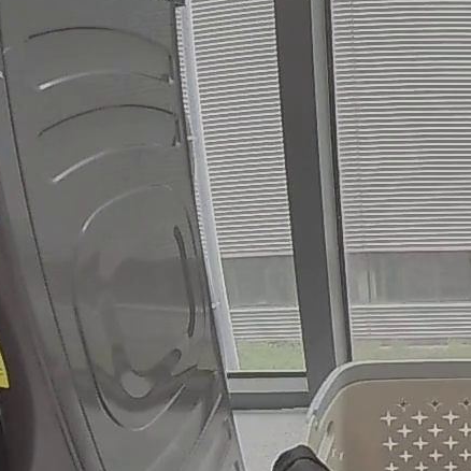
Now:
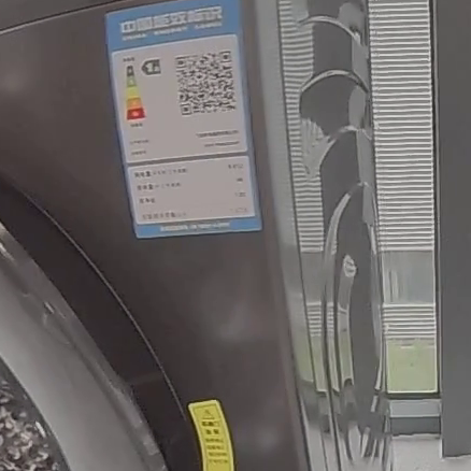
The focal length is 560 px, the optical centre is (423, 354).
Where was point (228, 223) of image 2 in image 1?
out of view
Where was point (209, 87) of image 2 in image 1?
out of view
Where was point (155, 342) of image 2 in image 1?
out of view
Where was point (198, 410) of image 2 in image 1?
out of view
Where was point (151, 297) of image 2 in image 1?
out of view
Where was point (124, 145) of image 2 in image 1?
out of view
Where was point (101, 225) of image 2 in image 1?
out of view
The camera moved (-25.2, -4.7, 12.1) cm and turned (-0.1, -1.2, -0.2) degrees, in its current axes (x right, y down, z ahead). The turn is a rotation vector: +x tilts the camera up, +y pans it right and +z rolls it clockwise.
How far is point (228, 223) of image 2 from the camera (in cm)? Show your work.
In image 1: out of view, so can't triangulate
Depth by eye ≈ 25.6 cm
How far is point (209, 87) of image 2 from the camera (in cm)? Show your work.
In image 1: out of view, so can't triangulate
Depth by eye ≈ 22.7 cm
